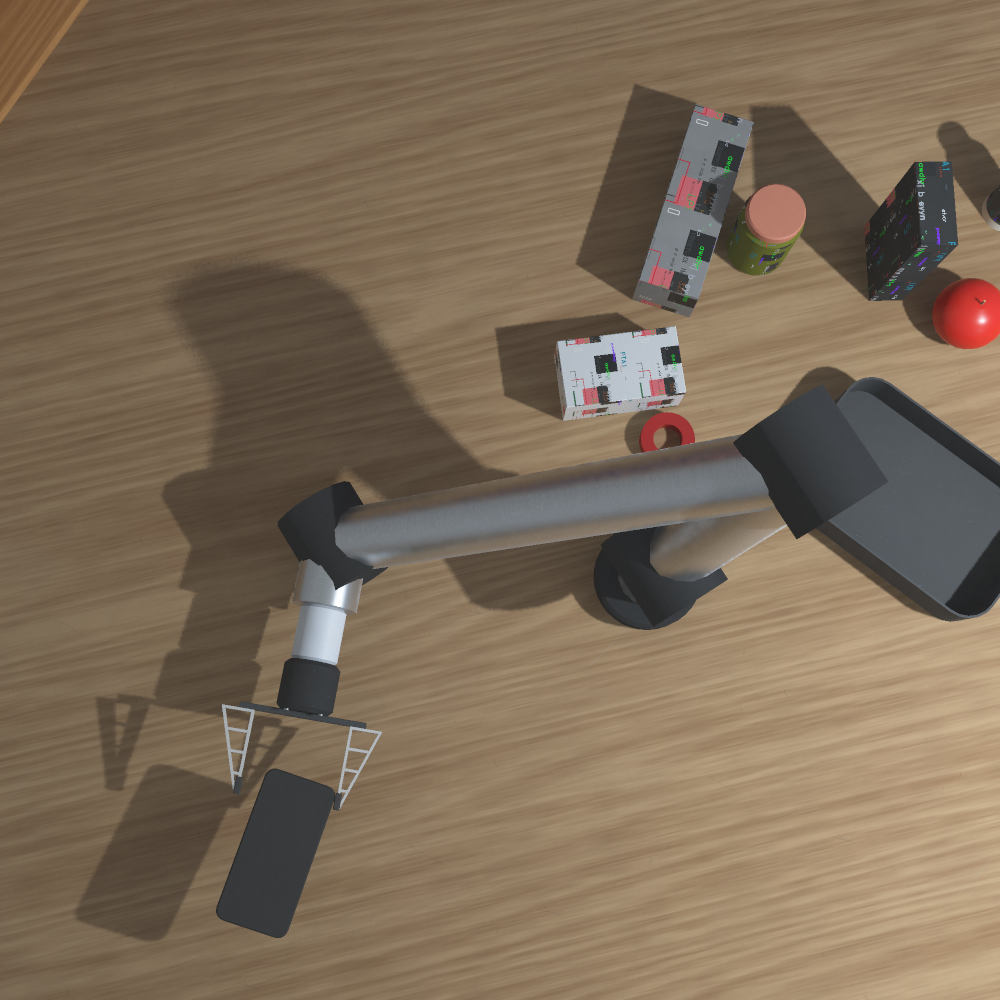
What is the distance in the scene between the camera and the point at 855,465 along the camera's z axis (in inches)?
41.60

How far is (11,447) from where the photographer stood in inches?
58.30

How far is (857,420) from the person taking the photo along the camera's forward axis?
1.489 meters

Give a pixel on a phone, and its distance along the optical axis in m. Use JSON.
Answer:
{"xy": [275, 853], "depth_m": 1.311}

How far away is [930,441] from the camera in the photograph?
1486 mm

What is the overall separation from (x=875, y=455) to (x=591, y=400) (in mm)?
328

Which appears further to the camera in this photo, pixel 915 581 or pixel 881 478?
pixel 915 581

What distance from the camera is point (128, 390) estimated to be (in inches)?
58.73

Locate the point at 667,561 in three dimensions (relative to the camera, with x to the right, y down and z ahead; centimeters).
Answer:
(15.6, 5.7, 124.7)

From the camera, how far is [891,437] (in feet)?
4.878

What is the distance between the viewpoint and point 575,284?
1515 millimetres

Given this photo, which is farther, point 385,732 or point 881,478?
point 385,732

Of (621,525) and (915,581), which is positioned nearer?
(621,525)

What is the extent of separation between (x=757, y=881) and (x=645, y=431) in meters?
0.493

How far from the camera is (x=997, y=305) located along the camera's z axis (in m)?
1.443

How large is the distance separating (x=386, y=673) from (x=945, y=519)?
63.4cm

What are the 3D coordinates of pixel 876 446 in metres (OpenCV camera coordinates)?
(0.417, -0.059, 1.485)

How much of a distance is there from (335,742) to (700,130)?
77.3 cm
